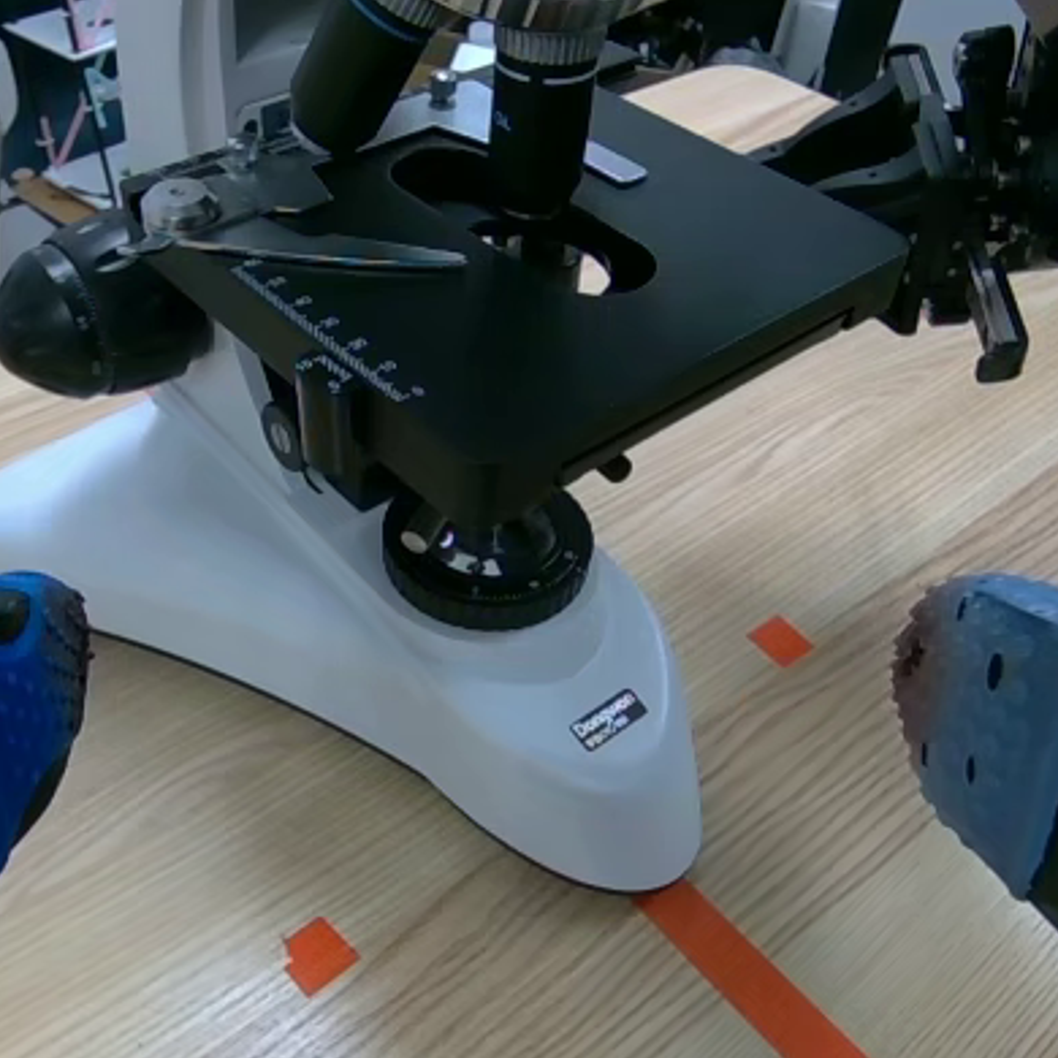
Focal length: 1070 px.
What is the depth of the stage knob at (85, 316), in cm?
28.5
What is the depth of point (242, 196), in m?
0.260
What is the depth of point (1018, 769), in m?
0.093
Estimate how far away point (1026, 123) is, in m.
0.314
